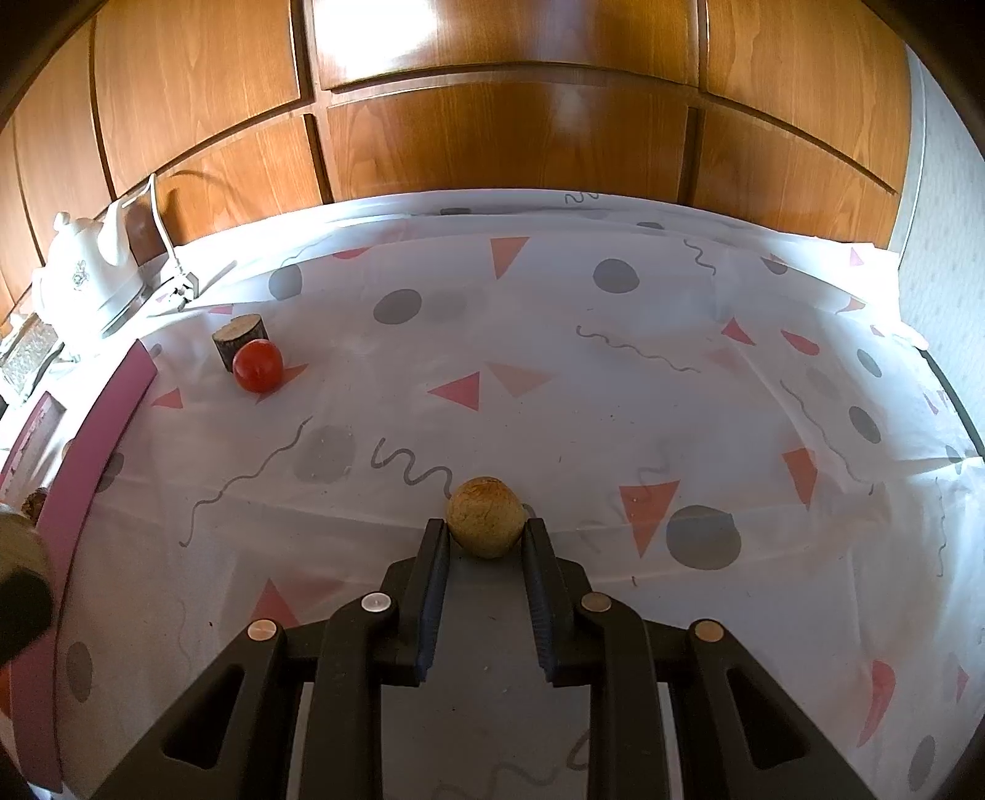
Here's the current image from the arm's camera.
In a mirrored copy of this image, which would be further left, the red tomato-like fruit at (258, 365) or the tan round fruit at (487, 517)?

the tan round fruit

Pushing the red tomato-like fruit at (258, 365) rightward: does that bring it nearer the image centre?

yes

